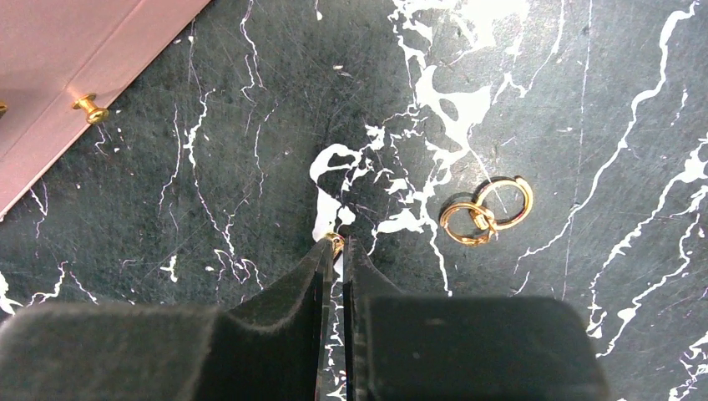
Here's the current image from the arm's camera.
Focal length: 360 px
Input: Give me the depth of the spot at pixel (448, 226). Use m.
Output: approximately 0.152 m
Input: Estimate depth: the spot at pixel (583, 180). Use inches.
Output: approximately 5.5 in
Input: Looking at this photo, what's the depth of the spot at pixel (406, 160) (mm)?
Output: approximately 142 mm
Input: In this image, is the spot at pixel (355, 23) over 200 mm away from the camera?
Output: no
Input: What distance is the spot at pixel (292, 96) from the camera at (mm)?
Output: approximately 136 mm
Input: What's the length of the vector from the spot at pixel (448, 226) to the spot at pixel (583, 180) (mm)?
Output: approximately 54 mm
